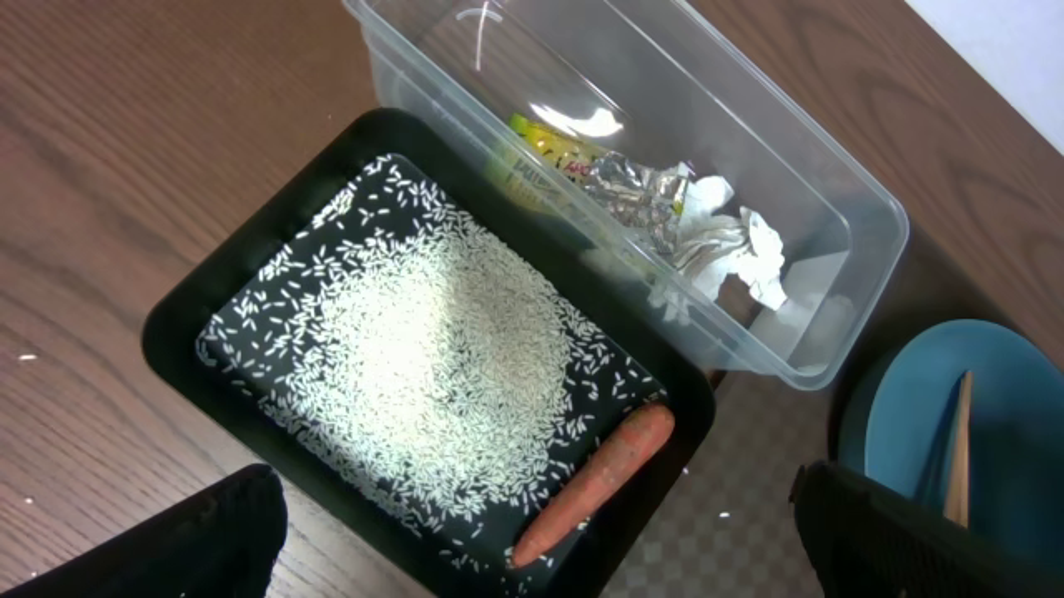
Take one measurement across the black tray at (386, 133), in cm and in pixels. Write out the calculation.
True size ≈ 27.7 cm
Edges: (253, 218), (636, 534)
Apparent size = √((636 − 253)² + (534 − 218)²) = 497 px
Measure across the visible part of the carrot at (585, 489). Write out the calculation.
True size ≈ 12.8 cm
Edges: (512, 563), (668, 408)
Apparent size = √((668 − 512)² + (563 − 408)²) = 220 px
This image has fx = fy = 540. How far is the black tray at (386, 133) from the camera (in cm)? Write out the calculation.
Distance = focal length × true size / apparent size = 540 × 27.7 / 497 = 30.1 cm
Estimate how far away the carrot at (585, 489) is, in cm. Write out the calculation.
Distance = focal length × true size / apparent size = 540 × 12.8 / 220 = 31.4 cm
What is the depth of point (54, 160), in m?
0.292
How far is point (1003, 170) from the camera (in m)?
0.474
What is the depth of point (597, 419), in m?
0.343
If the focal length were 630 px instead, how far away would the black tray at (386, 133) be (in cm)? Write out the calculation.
Distance = focal length × true size / apparent size = 630 × 27.7 / 497 = 35.1 cm
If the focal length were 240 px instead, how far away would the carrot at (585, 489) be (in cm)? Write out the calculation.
Distance = focal length × true size / apparent size = 240 × 12.8 / 220 = 14.0 cm
